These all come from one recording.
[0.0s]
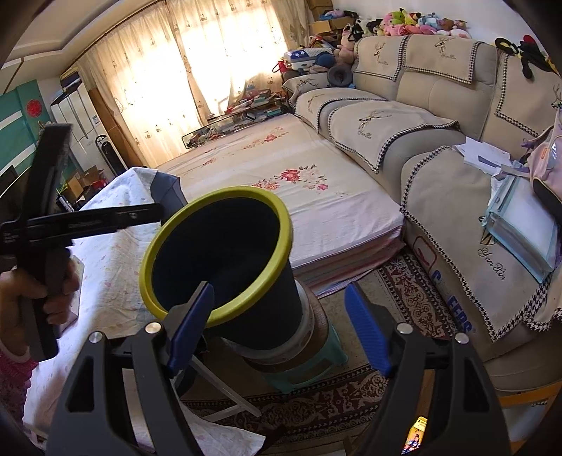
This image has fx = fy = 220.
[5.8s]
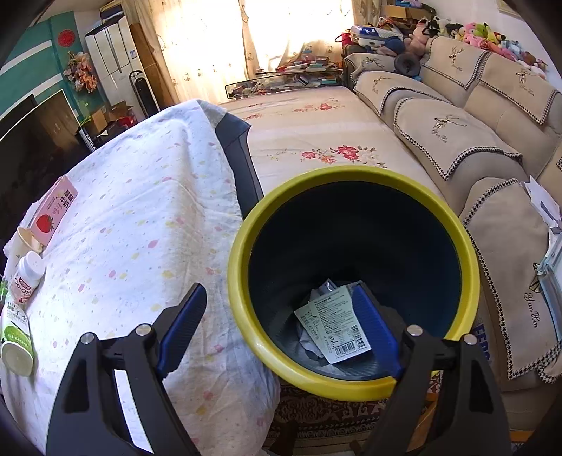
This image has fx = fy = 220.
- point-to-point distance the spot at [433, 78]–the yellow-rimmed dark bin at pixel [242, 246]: 1.9 metres
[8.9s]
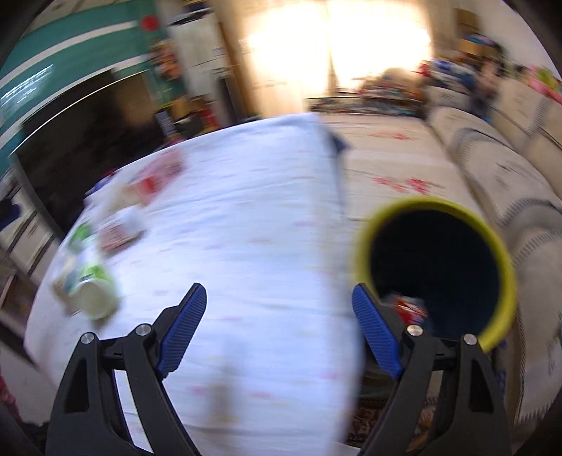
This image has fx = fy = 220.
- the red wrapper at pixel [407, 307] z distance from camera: 0.3 metres
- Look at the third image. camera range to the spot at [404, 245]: 0.3 metres
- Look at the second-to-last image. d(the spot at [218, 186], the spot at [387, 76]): 1.6 metres
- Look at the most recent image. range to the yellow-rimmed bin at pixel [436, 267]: 0.3 metres
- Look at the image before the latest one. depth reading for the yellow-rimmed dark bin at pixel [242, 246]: 0.2 metres
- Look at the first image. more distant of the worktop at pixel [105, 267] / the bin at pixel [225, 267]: The bin
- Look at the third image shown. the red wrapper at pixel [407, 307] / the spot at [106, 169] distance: 2.0 metres
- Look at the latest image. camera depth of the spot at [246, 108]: 2.4 metres
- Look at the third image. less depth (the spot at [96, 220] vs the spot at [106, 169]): The spot at [96, 220]
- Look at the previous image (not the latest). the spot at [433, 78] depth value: 1.0 metres
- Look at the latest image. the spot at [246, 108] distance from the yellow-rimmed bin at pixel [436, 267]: 2.8 metres
